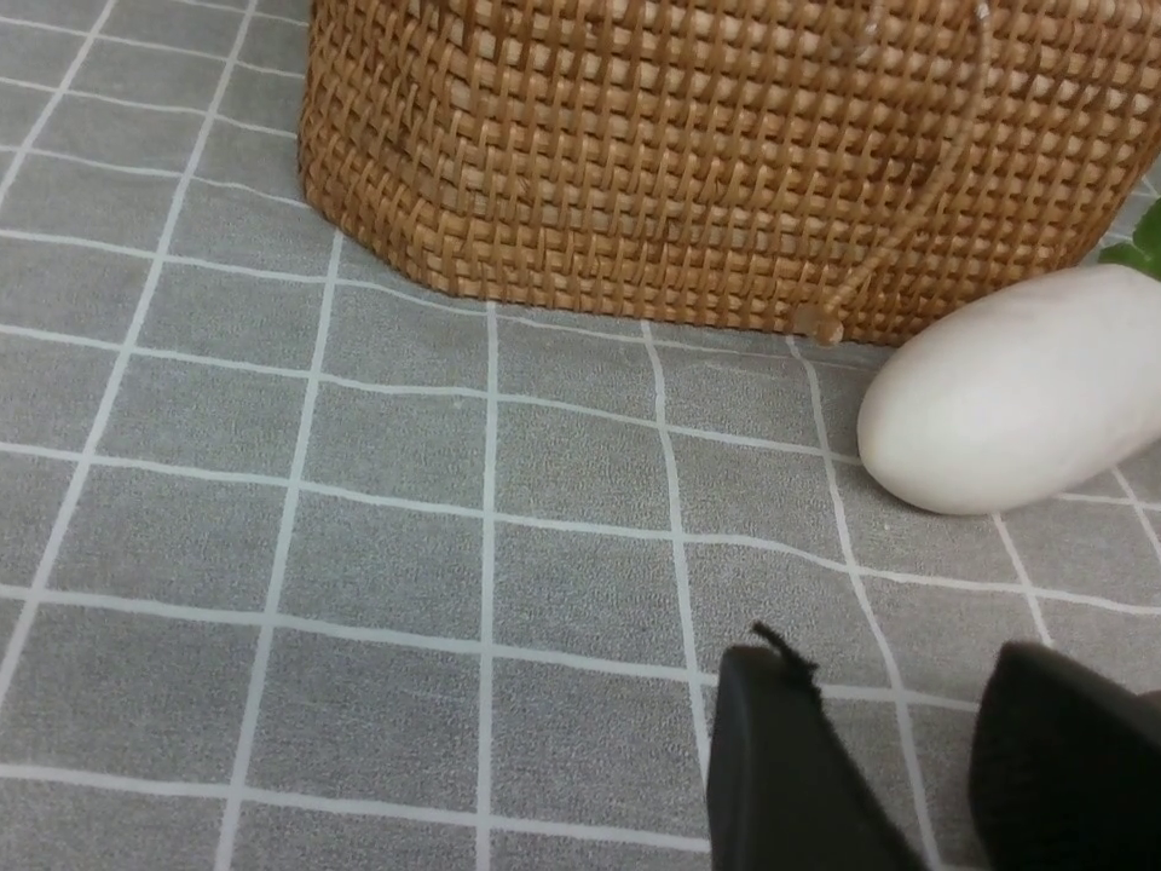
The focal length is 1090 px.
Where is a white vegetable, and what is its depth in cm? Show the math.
Position in the image: (1053, 376)
Edge pixels: (989, 295), (1073, 485)
Apparent span = sqrt((1073 - 989)**2 + (485 - 295)**2) = 208 px
Physical span ~ 5.6 cm
Depth = focal length * physical span / apparent span = 1090 * 5.6 / 208 = 29.3 cm
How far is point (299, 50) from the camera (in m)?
0.409
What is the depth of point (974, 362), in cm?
28.4
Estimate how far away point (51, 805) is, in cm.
20.1
